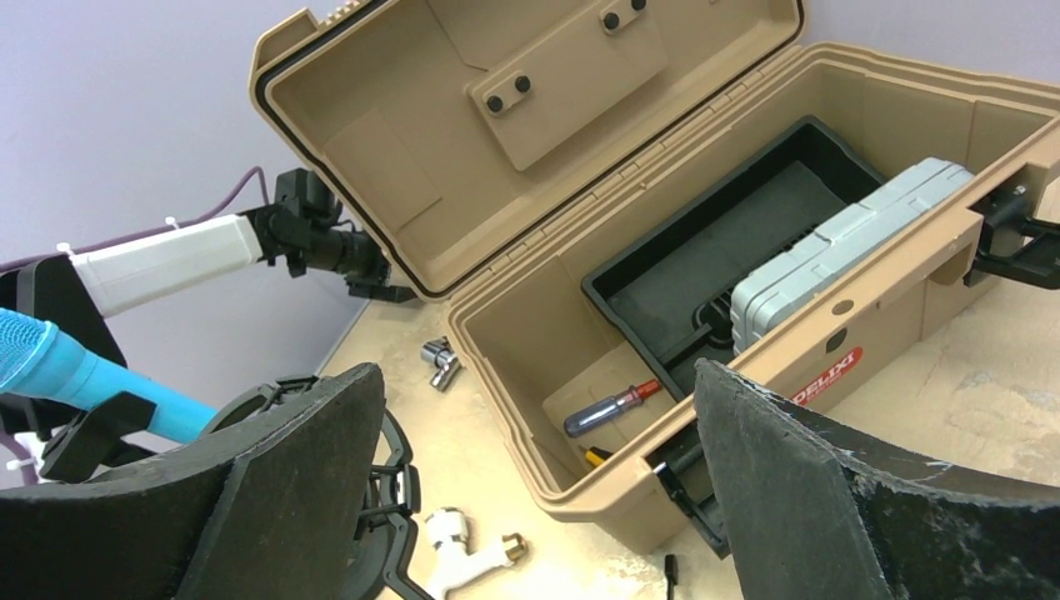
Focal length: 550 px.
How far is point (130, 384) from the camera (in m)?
0.381
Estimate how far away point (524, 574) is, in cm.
49.3
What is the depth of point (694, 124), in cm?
50.5
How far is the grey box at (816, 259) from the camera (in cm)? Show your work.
Actual size ≈ 19.6 cm
Endpoints: (732, 323), (947, 161)
Size in the image = √((947 - 732)² + (323 - 161)²) = 269 px
Depth = focal length × actual size / size in the image = 550 × 19.6 / 269 = 40.1 cm
